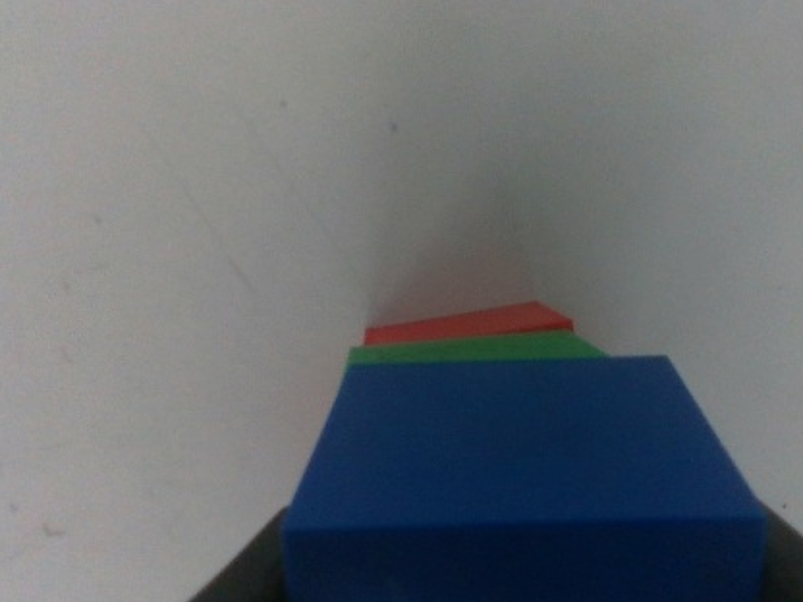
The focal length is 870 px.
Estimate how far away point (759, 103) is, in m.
0.243
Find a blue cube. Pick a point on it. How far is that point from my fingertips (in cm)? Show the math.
Where the fingertips would meet: at (527, 558), depth ≈ 11.9 cm
Blue cube: at (522, 527), depth ≈ 9.4 cm
Ahead = object depth − fingertip depth = 9.4 − 11.9 = -2.5 cm
Right of the fingertips ≈ -0.1 cm
Down from the fingertips ≈ -0.9 cm
Straight-line distance = √(ahead² + right² + down²) = √((-2.5)² + (-0.1)² + (-0.9)²) = 2.7 cm
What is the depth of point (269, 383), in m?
0.243
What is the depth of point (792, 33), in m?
0.241
